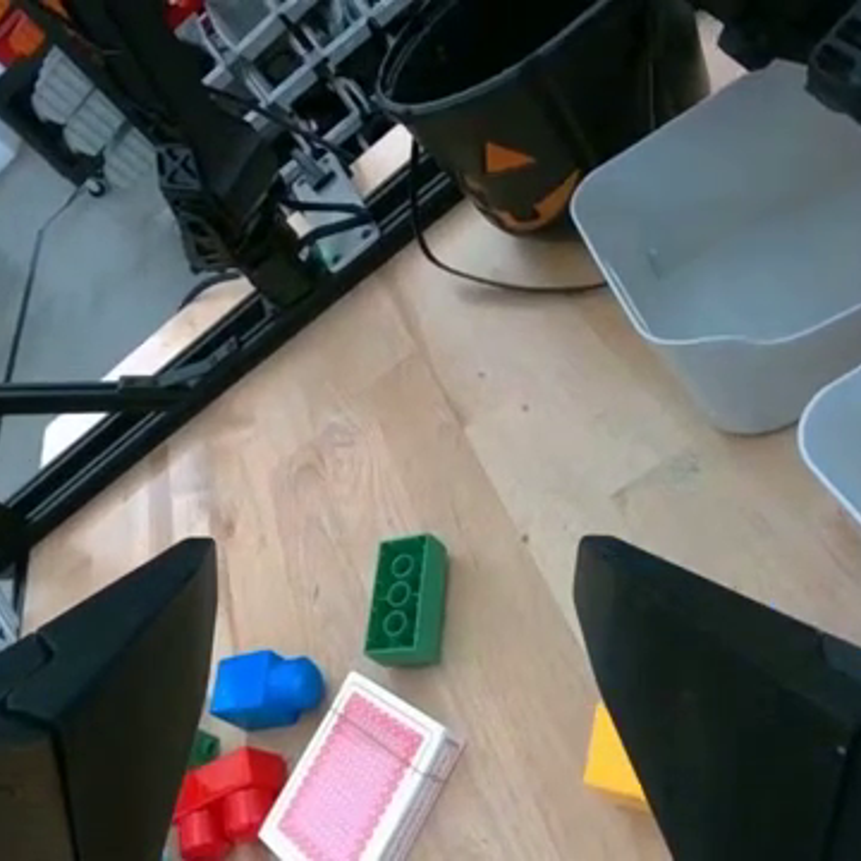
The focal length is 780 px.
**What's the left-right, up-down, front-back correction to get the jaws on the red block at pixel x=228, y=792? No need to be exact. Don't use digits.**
Left by six centimetres; down by twenty-five centimetres; forward by twenty centimetres

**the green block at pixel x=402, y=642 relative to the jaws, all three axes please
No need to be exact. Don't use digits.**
Right by three centimetres; down by seventeen centimetres; forward by twenty-three centimetres

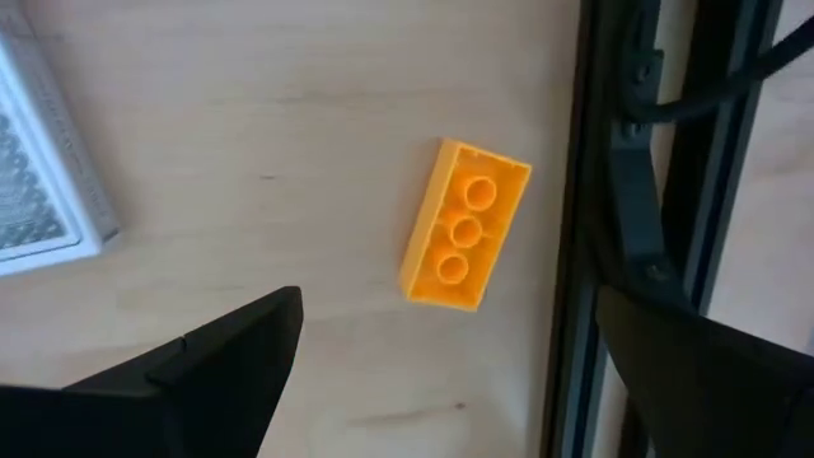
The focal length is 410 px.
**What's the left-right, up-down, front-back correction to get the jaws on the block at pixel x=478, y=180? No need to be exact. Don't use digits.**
Right by two centimetres; up by two centimetres; forward by six centimetres

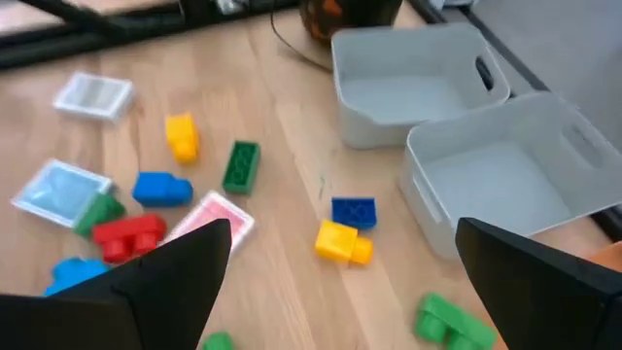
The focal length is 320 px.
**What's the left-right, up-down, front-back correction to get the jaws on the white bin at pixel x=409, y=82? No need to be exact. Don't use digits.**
Right by thirteen centimetres; up by two centimetres; forward by thirty-nine centimetres

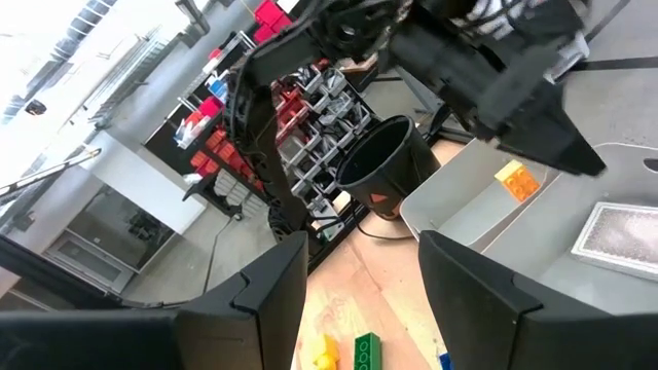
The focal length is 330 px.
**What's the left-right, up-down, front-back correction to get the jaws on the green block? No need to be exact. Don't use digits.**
Right by four centimetres; down by thirty-one centimetres; forward by twenty-six centimetres

